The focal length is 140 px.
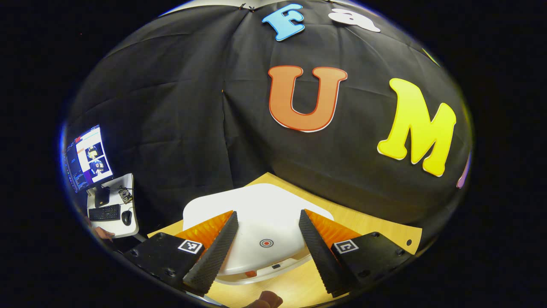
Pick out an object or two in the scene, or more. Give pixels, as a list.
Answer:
- garbage bin (257,273)
- monitor (87,157)

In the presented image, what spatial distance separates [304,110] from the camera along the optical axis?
43.7cm

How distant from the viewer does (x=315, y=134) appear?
445 mm

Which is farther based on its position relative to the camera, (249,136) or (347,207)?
(249,136)

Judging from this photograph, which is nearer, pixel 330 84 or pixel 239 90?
pixel 330 84

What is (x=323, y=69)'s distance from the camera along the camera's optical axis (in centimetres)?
33.8

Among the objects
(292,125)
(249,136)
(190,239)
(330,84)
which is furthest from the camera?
(249,136)

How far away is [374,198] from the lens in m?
0.38

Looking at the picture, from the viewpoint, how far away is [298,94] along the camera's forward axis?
42.4cm

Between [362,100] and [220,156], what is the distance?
2.408ft

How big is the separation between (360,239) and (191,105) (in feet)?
2.46

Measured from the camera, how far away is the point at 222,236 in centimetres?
9.8

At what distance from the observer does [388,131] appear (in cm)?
29.4

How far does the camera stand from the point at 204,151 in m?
0.69

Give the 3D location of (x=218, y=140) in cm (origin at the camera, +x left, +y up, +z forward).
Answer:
(29.3, 10.5, 69.6)

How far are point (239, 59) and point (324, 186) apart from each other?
752mm

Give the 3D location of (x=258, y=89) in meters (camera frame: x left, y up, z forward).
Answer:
(0.058, 0.325, 0.506)

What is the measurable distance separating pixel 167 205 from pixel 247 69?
105.9 cm
